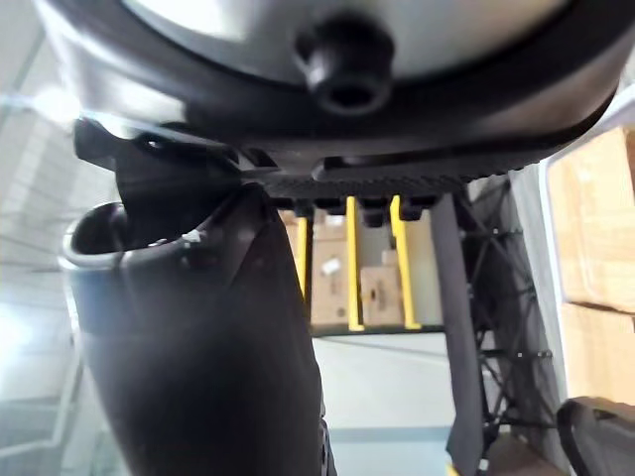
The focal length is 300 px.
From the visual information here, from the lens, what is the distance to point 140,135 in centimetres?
6.3

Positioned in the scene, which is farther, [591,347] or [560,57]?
[591,347]

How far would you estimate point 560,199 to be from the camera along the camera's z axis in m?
0.472

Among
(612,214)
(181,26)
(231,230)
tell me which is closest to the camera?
(181,26)

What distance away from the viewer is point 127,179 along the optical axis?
68 mm

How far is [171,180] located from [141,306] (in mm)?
28

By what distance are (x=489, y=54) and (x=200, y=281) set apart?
0.070 meters

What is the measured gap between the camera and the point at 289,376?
0.253 ft

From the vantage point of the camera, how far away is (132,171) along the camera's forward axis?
0.068 metres

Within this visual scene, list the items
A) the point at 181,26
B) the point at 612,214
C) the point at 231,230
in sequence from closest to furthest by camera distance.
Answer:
the point at 181,26
the point at 231,230
the point at 612,214

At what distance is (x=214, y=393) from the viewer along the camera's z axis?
0.069 meters

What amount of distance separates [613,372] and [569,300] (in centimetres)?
11.1

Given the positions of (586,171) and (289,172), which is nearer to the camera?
(289,172)

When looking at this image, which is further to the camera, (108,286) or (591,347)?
(591,347)

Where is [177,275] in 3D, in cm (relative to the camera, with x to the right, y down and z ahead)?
(-3.1, 0.7, 6.3)

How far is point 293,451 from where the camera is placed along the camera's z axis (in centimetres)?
7.5

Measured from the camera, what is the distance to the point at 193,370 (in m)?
0.066

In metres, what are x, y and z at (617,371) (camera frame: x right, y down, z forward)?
(0.372, 0.164, 0.372)

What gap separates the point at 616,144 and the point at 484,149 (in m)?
0.451

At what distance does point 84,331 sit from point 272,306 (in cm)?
4.2

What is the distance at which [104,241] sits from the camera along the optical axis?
0.071 m

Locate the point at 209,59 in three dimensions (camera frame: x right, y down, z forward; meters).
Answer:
(-0.020, -0.033, 0.053)

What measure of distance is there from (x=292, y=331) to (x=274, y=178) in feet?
0.132
